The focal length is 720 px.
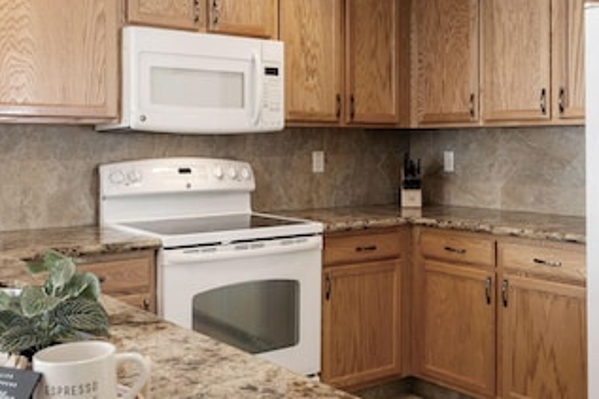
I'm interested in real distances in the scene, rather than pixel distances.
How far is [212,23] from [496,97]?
4.62ft

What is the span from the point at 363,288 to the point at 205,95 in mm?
1172

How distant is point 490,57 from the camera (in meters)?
3.49

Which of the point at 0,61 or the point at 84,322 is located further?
the point at 0,61

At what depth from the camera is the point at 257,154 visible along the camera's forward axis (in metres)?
3.79

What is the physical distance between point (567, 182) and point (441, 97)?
782 mm

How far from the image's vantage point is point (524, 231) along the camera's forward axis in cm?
300

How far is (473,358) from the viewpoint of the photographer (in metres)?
3.32

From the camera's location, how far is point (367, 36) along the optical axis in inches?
149

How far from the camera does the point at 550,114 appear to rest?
323 cm

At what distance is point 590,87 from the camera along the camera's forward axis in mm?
2544

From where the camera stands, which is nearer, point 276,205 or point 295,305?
point 295,305

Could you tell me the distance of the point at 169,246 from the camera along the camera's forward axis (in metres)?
2.84

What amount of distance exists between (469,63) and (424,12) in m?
0.47

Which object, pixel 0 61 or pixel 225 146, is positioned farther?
pixel 225 146

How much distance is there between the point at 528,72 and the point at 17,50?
2217 millimetres

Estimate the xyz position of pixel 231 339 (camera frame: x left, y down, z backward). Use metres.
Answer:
(0.28, 0.57, -3.06)

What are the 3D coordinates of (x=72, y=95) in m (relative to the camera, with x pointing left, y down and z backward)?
(0.91, -0.42, -2.94)

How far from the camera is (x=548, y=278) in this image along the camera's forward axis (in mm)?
2945

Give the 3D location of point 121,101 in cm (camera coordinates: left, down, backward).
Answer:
(74, -42, -305)

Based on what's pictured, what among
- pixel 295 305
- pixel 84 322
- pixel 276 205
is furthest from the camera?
pixel 276 205

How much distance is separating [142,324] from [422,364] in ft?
7.72

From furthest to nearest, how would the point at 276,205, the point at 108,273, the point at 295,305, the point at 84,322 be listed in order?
the point at 276,205 > the point at 295,305 > the point at 108,273 > the point at 84,322
